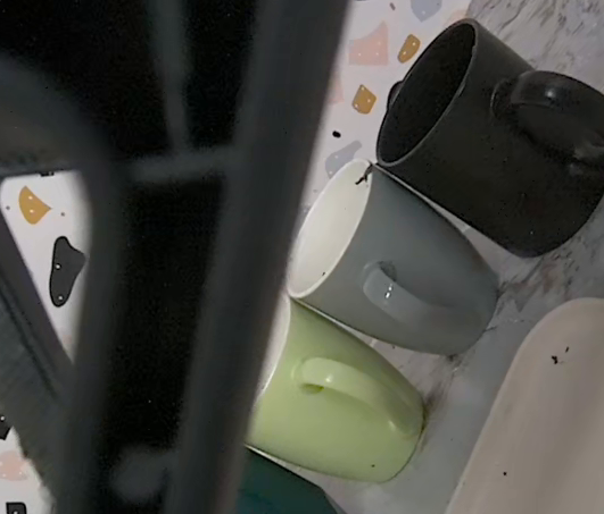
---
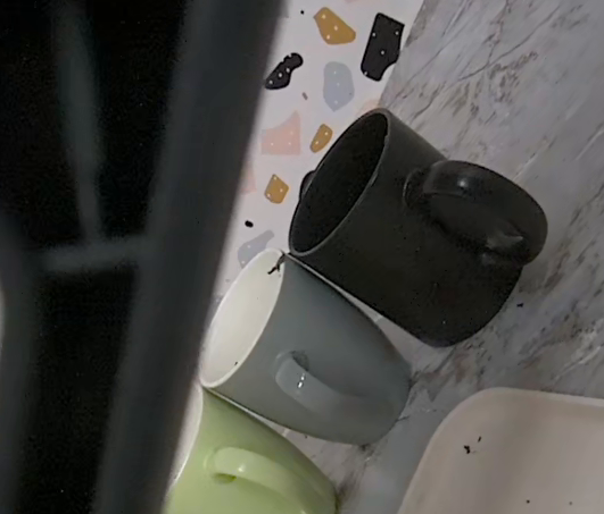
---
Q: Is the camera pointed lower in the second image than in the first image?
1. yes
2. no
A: 2
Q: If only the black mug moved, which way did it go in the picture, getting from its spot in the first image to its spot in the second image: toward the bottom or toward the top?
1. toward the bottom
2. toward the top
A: 1
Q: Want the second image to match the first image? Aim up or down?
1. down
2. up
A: 1
